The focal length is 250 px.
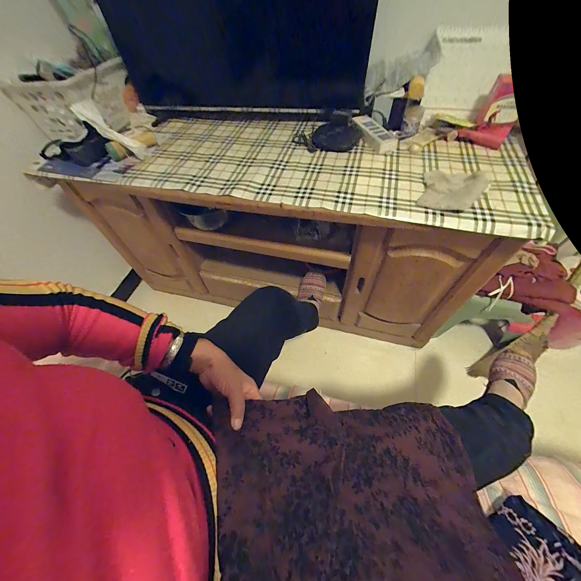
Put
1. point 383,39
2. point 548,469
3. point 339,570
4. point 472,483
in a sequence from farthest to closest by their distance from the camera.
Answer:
1. point 383,39
2. point 548,469
3. point 472,483
4. point 339,570

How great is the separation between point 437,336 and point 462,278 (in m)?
0.476

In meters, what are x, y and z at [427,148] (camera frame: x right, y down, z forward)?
(0.381, -0.395, 0.692)

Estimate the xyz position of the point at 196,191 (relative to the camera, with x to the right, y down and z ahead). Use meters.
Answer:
(-0.235, -0.249, 0.624)

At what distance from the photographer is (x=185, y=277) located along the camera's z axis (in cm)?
109.9

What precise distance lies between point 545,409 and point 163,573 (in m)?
1.338

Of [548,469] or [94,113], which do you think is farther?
[94,113]

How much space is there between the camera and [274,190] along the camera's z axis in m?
0.622

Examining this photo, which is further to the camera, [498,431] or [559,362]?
[559,362]

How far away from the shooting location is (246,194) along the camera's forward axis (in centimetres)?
61.2

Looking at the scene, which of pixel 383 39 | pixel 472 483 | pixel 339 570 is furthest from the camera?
pixel 383 39

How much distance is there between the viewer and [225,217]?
2.479 feet

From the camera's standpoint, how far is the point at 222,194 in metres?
0.612

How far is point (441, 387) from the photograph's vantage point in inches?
37.98

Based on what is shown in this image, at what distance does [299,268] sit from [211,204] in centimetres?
49.1

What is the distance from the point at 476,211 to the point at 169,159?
0.805 metres

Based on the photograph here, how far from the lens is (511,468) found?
0.452 m

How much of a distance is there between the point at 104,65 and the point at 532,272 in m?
1.539

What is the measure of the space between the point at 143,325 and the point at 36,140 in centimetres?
94.2

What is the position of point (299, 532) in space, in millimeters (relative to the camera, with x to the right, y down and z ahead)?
(10, 286, 293)

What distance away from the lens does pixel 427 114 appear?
0.723 m

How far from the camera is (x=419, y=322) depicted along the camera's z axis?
904 mm

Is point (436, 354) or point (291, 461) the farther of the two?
point (436, 354)
